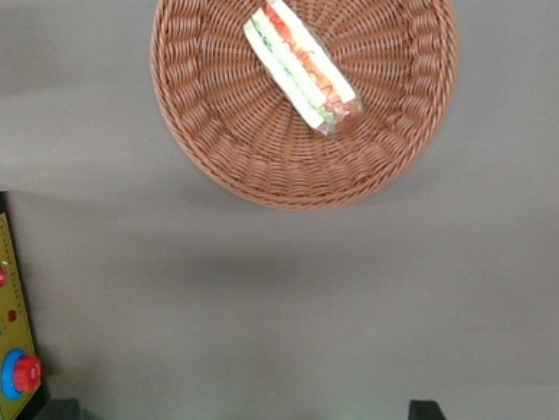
> Where along the depth axis is pixel (262,233), counting from the camera?
~65.0 centimetres
> depth from camera for the sandwich near (306,64)
~50.0 centimetres
> does the basket near (213,123) exceed 93 centimetres in distance from the camera
Return a boolean.
false
> quick q: pixel (54,293) farther from cam than pixel (345,179)? Return a boolean.
true
> How far is the sandwich near (306,64) located from the basket near (213,123)?
~14.2 centimetres
> What's the distance between pixel (548,106) and pixel (22,182)?
~58.9 centimetres
> How much distance separates the camera from pixel (548,106)?
~59.1 centimetres
